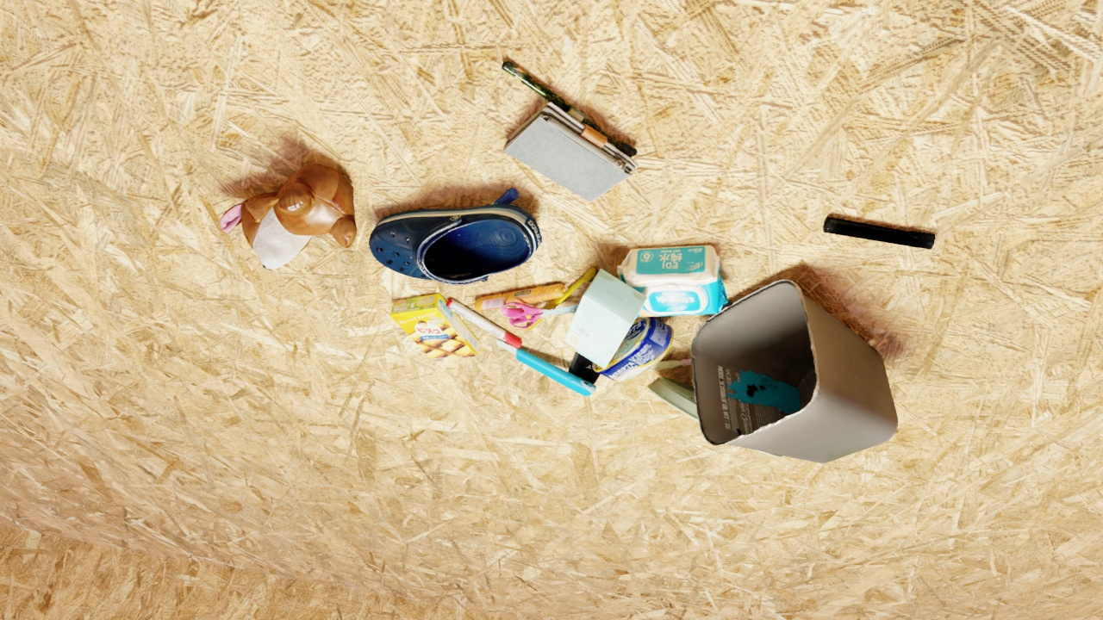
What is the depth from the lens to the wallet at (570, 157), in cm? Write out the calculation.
Opposite edges: (525, 123), (623, 181)
Actual size across the line of sight ≈ 13.2 cm
Size in the image = √((623 − 525)² + (181 − 123)²) = 114 px
Focal length ≈ 790 px
Distance from the camera = focal length × actual size / size in the image = 790 × 13.2 / 114 = 91.5 cm
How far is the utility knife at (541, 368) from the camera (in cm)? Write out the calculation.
Opposite edges: (496, 343), (593, 392)
Actual size across the line of sight ≈ 18.1 cm
Size in the image = √((593 − 496)² + (392 − 343)²) = 109 px
Distance from the camera = focal length × actual size / size in the image = 790 × 18.1 / 109 = 131.2 cm
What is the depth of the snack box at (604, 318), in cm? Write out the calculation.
Opposite edges: (624, 282), (580, 354)
Actual size across the line of sight ≈ 11.7 cm
Size in the image = √((624 − 580)² + (354 − 282)²) = 84 px
Distance from the camera = focal length × actual size / size in the image = 790 × 11.7 / 84 = 110.0 cm
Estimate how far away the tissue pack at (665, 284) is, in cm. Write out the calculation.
Opposite edges: (617, 275), (720, 269)
Actual size across the line of sight ≈ 13.8 cm
Size in the image = √((720 − 617)² + (275 − 269)²) = 103 px
Distance from the camera = focal length × actual size / size in the image = 790 × 13.8 / 103 = 105.8 cm
